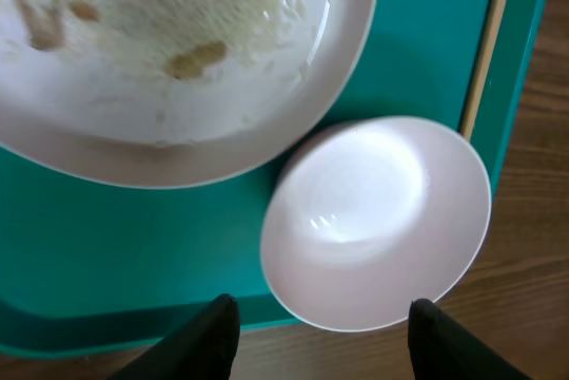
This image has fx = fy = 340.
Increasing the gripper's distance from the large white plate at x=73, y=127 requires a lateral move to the right.
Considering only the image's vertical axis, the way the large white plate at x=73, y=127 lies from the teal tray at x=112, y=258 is up.
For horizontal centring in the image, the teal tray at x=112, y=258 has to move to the right.
